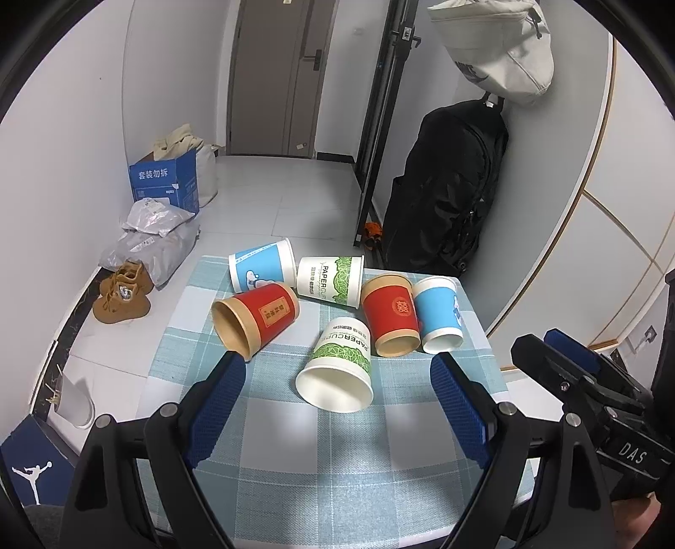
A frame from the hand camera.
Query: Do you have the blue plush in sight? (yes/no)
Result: No
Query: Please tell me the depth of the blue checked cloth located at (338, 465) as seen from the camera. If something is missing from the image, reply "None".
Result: Roughly 0.196 m
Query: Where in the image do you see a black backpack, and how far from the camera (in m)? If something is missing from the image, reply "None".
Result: (443, 194), 0.435 m
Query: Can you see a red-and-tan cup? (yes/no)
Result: Yes
